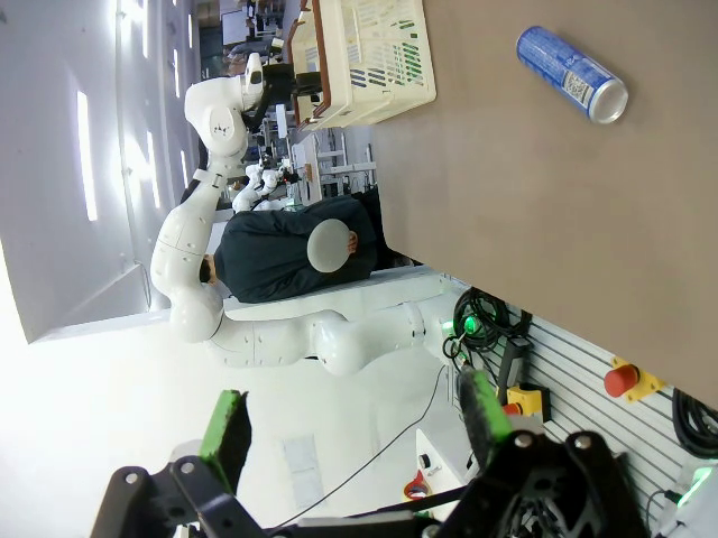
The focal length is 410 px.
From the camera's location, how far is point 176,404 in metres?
1.783

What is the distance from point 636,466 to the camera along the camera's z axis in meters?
0.482

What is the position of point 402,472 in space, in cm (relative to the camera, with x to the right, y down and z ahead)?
(22.1, 99.6, 190.2)

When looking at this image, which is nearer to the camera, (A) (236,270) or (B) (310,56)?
(B) (310,56)

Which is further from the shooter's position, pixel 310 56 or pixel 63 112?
pixel 63 112

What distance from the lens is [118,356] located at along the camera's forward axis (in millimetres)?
1712

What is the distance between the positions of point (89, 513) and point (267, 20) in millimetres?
6751

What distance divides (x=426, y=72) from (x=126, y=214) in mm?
3735

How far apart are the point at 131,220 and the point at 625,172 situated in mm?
4161

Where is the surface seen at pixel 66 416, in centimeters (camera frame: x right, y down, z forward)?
(-158.7, 75.7, 171.2)

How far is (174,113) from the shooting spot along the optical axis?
5.011 m

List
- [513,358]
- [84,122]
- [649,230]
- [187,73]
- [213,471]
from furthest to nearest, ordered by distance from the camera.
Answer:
[187,73]
[84,122]
[513,358]
[649,230]
[213,471]

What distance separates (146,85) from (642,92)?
5217 millimetres

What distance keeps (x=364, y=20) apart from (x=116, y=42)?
418.7 centimetres

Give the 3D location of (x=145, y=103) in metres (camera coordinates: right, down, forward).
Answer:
(-2.549, -2.074, 4.082)

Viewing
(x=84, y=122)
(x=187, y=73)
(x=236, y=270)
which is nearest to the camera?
(x=236, y=270)

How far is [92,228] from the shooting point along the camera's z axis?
109.87 inches

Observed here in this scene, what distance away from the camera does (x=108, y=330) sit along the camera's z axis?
67.69 inches

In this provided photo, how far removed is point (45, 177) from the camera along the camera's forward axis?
2108 mm

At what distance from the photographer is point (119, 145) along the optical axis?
340.4cm

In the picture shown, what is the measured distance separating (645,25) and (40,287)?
2.825 meters

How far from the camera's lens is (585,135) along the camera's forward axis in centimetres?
37.8

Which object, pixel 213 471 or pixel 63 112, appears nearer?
pixel 213 471
